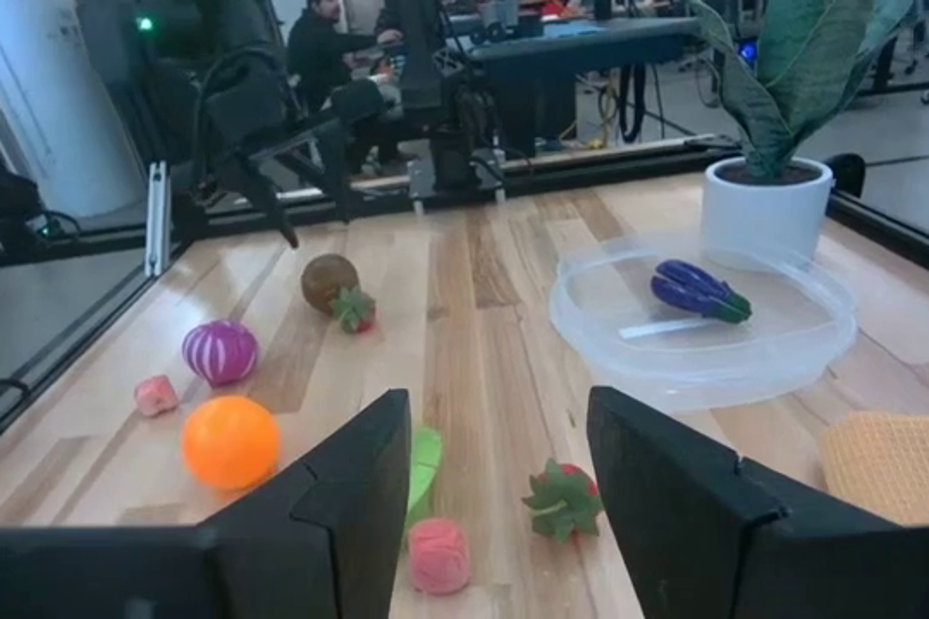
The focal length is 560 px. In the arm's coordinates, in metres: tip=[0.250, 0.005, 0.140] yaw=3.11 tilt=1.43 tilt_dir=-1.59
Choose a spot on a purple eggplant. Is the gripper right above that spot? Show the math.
Purple eggplant: pixel (699, 291)
Going straight down, the gripper lands: below the picture
Offset right in the picture ~ 0.160 m
Offset up in the picture ~ 0.271 m
Picture right, in the arm's axes = (cos(yaw), sin(yaw)) = (cos(3.11), sin(3.11)) = (-1.000, 0.032)
Picture up, in the arm's axes = (-sin(yaw), cos(yaw)) = (-0.032, -1.000)
Move = offset right * picture right + offset up * picture up = 0.160 * (-1.000, 0.032) + 0.271 * (-0.032, -1.000) = (-0.169, -0.266) m
Goal = tip + move = (0.250, 0.005) + (-0.169, -0.266) = (0.081, -0.261) m
Length of the move = sqrt((-0.169)**2 + (-0.266)**2) = 0.315 m
Lined up (within 0.02 m)? 0.315 >= 0.02, so no
